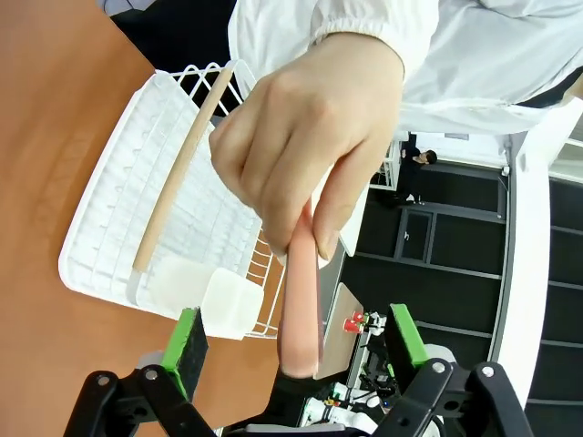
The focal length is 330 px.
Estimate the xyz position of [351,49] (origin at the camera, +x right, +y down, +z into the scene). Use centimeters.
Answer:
(3.9, -11.2, 19.1)

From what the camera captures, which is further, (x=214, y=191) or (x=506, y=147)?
(x=506, y=147)

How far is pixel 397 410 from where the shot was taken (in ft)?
0.249

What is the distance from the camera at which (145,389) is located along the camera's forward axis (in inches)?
3.23

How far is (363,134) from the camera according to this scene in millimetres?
181

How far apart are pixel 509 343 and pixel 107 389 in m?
4.873

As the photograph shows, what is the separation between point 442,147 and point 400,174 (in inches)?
35.08

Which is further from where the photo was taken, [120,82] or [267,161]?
[120,82]

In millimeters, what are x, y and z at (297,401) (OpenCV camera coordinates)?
(37, 1042, 1739)

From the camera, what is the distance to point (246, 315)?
0.459 m

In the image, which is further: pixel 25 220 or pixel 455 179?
pixel 455 179

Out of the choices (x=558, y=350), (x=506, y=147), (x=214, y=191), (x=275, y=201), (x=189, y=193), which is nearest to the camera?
(x=275, y=201)

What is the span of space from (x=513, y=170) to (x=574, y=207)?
119.5 centimetres

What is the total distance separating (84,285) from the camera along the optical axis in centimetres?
34.5

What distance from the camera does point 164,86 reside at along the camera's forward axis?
0.419m

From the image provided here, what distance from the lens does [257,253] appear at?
76.6cm

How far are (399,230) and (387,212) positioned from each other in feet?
1.126

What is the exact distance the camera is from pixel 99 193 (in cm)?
35.8

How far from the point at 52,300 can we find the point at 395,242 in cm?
481.2

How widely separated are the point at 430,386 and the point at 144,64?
0.468 m

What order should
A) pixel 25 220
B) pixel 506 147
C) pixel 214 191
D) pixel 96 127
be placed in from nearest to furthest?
pixel 25 220 → pixel 96 127 → pixel 214 191 → pixel 506 147

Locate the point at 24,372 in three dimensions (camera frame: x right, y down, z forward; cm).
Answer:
(-30.7, 17.2, 26.1)

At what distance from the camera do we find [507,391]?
7.7 cm
